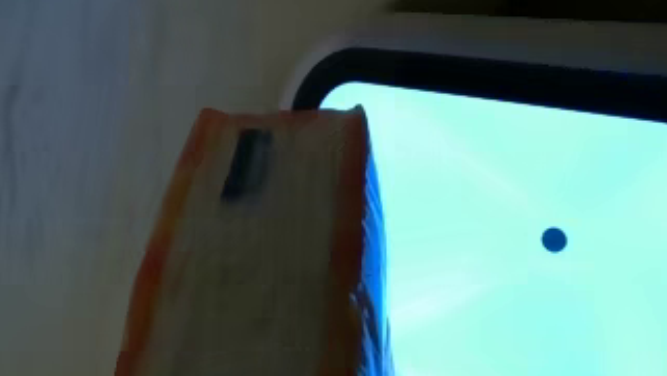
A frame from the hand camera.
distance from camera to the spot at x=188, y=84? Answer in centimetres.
17.3 cm
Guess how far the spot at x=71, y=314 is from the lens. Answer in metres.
0.188 m
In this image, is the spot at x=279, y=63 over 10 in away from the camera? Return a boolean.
false
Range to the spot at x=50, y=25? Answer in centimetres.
15.1 cm
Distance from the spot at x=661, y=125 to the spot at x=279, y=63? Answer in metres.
0.105 m
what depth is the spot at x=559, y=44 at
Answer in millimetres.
112 mm
